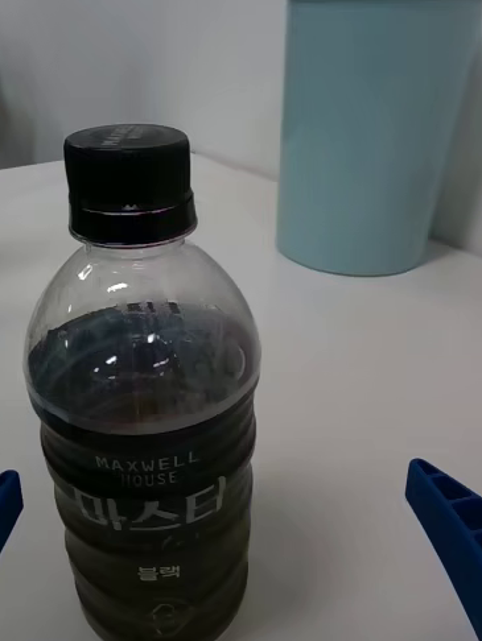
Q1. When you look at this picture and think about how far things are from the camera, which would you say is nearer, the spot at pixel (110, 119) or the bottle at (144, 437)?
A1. the bottle at (144, 437)

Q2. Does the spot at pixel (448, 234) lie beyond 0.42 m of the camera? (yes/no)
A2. yes

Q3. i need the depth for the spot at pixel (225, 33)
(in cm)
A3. roughly 73.9 cm

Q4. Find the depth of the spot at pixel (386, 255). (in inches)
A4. roughly 18.8 in

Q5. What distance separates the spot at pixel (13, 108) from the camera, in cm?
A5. roughly 155.4 cm

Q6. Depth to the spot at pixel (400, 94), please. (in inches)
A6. roughly 16.0 in

